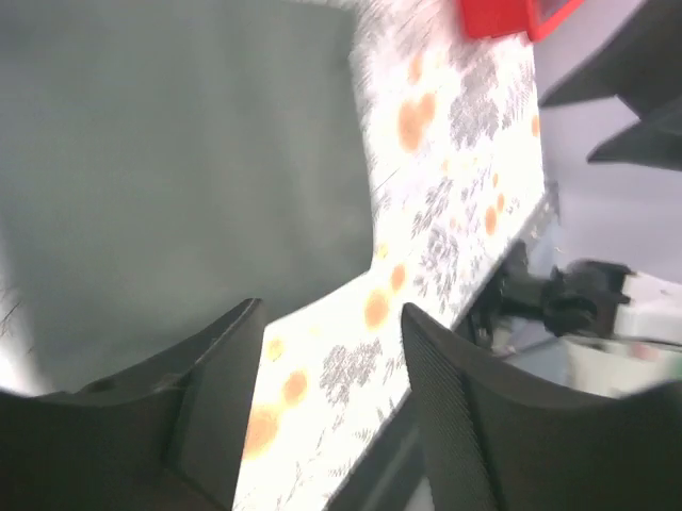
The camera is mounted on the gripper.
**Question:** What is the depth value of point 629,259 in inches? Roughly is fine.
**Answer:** ~29 inches

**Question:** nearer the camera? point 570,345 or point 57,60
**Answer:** point 57,60

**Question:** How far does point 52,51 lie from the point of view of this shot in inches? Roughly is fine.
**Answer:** ~7 inches

